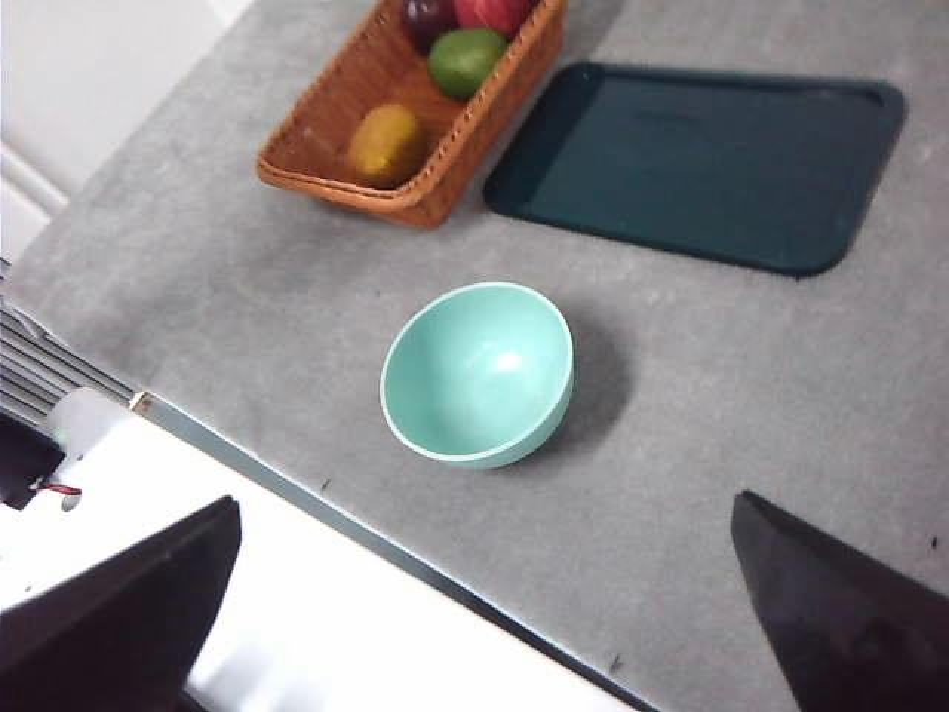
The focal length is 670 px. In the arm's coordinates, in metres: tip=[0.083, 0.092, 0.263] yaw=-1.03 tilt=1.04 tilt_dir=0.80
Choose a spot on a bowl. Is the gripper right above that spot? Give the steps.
Bowl: pixel (476, 384)
Where the gripper would land: (696, 705)
Error right in the image ≈ -0.108 m
Error up in the image ≈ 0.195 m
Image right, in the arm's axes = (cos(yaw), sin(yaw)) = (cos(-1.03), sin(-1.03)) = (0.515, -0.857)
Image up, in the arm's axes = (-sin(yaw), cos(yaw)) = (0.857, 0.515)
Move = error right × image right + error up × image up = -0.108 × (0.515, -0.857) + 0.195 × (0.857, 0.515) = (0.111, 0.193) m
New position = tip + move = (0.083, 0.092) + (0.111, 0.193) = (0.194, 0.285) m
Length of the move = √(0.111² + 0.193²) = 0.223 m
Lined up (within 0.02 m)? 0.223 ≥ 0.02, so no
